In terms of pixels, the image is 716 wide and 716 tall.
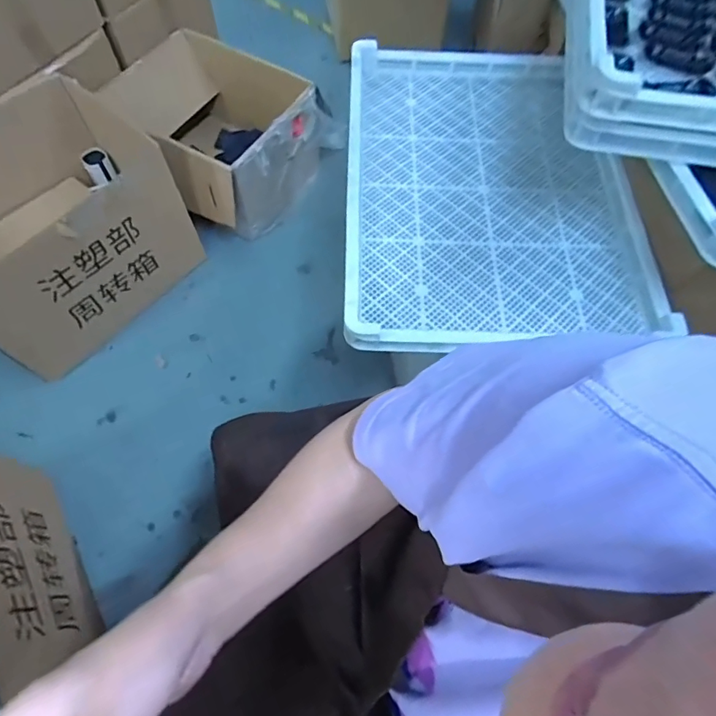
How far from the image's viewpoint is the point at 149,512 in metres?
1.095

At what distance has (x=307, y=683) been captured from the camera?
0.496 metres

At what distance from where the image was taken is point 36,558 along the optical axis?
88.6 cm

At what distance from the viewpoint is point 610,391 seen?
0.552 feet

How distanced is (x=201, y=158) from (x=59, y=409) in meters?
0.734

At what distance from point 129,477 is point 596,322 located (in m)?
1.065

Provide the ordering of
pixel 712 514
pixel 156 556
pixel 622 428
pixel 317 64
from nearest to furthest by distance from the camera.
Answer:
pixel 712 514 < pixel 622 428 < pixel 156 556 < pixel 317 64

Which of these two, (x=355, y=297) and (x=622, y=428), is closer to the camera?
(x=622, y=428)

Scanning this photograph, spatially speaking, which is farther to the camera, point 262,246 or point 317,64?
point 317,64

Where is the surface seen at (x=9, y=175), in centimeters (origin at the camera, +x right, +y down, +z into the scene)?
(-87.6, -46.0, 118.7)

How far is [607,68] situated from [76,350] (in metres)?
1.234

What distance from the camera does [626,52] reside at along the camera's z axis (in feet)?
2.414

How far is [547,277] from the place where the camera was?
0.910m

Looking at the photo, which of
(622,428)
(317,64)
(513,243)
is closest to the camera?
(622,428)

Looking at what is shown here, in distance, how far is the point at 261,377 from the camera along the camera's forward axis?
125.2cm

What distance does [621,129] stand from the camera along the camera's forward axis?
0.718m

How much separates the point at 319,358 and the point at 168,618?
3.348ft

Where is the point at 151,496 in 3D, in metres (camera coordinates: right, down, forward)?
(-0.484, 0.325, 1.104)

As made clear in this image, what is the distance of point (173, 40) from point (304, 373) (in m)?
1.008

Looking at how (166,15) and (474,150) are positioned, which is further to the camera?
(166,15)

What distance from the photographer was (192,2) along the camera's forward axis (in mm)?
1369

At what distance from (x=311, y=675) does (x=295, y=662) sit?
2.8 centimetres

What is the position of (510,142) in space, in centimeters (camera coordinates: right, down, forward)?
(33.2, -46.8, 102.5)
